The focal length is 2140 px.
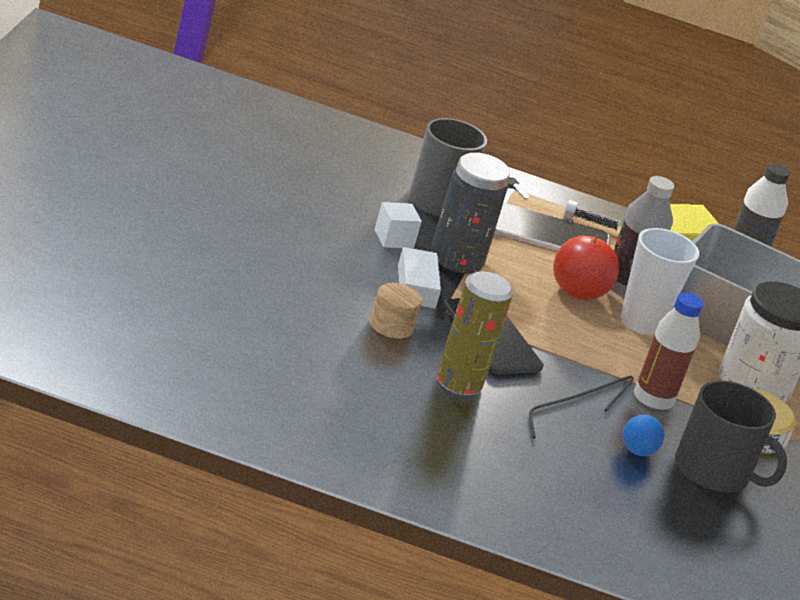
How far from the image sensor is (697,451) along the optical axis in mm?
2298

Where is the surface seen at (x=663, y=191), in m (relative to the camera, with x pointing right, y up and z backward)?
(0.313, 0.129, -2.542)

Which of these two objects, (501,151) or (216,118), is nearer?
(216,118)

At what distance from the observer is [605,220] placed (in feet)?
8.929

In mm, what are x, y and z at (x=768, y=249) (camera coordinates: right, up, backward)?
(453, 62, -2631)

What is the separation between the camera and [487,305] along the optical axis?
7.467ft

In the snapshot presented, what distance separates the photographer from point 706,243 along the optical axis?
265.6 centimetres

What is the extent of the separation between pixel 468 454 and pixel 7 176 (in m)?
0.659

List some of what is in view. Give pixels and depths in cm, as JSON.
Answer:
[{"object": "cup", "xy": [656, 278], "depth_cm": 249.2}, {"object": "block", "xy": [397, 225], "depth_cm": 255.6}]

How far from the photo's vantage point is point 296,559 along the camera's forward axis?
10.856 ft

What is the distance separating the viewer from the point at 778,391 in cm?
245.9

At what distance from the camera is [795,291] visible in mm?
2465

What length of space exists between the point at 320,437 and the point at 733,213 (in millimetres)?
2576

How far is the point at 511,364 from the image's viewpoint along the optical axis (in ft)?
7.879

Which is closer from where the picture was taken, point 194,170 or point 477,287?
point 477,287

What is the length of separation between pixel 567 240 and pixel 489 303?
1.378ft

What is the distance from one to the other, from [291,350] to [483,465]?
25.5cm

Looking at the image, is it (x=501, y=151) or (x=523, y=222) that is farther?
(x=501, y=151)
